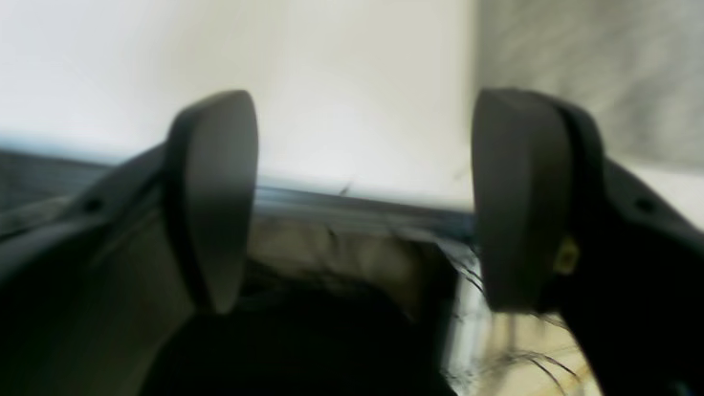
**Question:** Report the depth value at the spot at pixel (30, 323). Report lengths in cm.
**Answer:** 6.4 centimeters

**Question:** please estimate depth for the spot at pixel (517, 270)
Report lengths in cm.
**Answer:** 8.8 centimeters

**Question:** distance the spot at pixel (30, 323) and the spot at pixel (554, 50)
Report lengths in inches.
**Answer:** 6.0 inches

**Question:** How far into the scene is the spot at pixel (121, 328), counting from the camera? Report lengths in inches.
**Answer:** 3.1 inches

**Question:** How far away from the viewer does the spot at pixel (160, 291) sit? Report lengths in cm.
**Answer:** 8.7 centimeters

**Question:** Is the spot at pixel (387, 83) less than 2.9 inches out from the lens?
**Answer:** no

